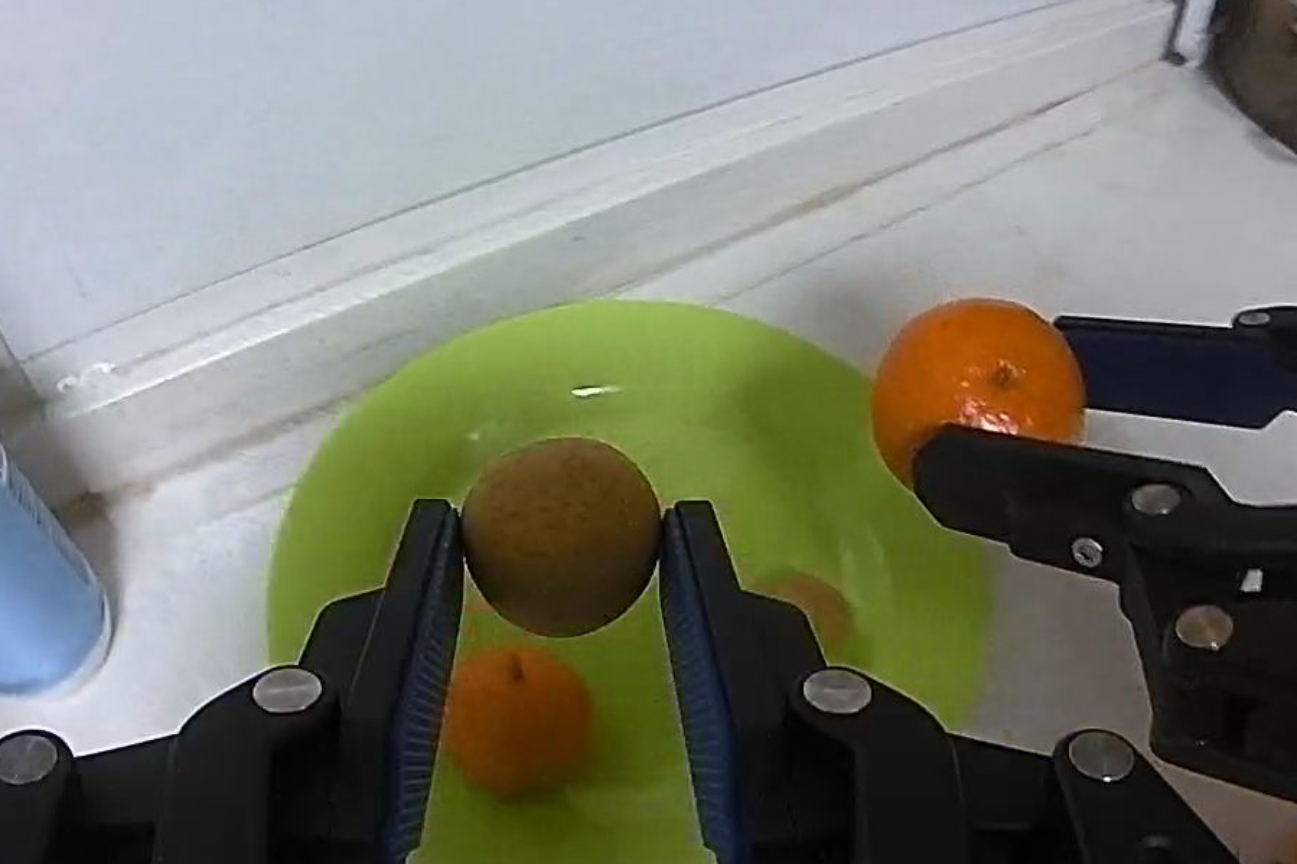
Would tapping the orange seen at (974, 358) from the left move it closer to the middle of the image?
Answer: no
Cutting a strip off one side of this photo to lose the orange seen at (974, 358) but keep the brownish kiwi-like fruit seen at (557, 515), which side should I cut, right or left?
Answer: right
